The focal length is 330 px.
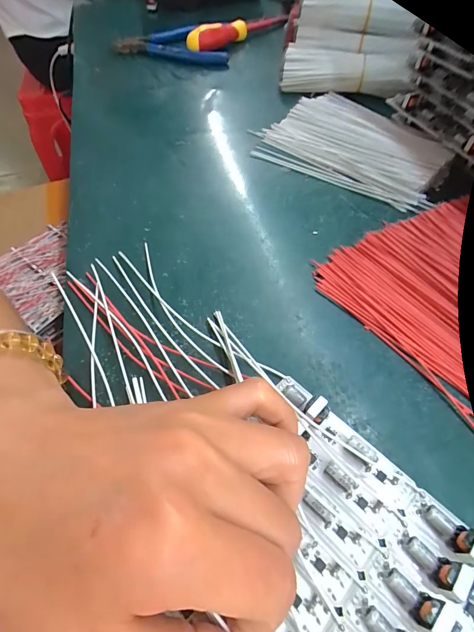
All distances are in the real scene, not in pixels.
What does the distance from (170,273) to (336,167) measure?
0.159 meters

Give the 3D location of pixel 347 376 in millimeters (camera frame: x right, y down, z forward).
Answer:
(59, 32, 176)

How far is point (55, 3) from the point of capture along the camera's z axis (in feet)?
2.608

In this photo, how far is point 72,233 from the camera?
0.239m

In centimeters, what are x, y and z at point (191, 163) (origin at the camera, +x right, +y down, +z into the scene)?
(-3.8, -12.8, 27.7)

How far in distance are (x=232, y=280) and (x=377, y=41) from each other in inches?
10.94

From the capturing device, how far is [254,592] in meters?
0.086

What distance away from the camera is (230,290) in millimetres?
207

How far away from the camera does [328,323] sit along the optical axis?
7.70 inches

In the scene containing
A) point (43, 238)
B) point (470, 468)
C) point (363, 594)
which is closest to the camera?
point (363, 594)

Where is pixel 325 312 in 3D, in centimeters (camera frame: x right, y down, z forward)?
(5.3, -0.2, 19.9)

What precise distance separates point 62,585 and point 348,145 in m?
0.304

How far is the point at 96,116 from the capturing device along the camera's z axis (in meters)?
0.339

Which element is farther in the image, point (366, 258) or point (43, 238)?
point (43, 238)

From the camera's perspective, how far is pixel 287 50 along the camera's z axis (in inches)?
12.11

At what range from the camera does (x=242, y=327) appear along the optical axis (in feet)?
0.640

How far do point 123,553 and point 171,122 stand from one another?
1.119 ft

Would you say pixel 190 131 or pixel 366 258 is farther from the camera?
pixel 190 131

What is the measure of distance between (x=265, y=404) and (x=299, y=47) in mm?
345

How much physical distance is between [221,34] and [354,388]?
0.401 metres

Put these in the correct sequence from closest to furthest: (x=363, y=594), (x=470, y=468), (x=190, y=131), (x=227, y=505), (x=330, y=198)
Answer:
(x=227, y=505), (x=363, y=594), (x=470, y=468), (x=330, y=198), (x=190, y=131)

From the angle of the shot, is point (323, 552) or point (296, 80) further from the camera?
point (296, 80)

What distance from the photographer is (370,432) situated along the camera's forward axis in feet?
0.523
